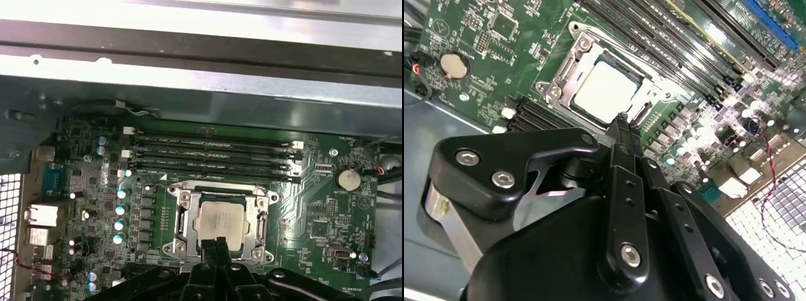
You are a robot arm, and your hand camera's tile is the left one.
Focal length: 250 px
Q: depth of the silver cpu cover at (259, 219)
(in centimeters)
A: 22.4 centimetres from the camera.
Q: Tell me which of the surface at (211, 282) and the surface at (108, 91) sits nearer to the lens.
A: It looks like the surface at (211, 282) is nearer.
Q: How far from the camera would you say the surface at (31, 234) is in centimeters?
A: I'd say 20.2 centimetres.
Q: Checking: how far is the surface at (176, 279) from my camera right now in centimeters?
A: The depth is 10.6 centimetres.
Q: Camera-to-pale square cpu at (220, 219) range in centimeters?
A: Its depth is about 22.2 centimetres.
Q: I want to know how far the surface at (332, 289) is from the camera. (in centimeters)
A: The camera is 9.7 centimetres from the surface at (332, 289).
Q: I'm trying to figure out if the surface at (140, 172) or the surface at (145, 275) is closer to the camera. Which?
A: The surface at (145, 275) is closer.
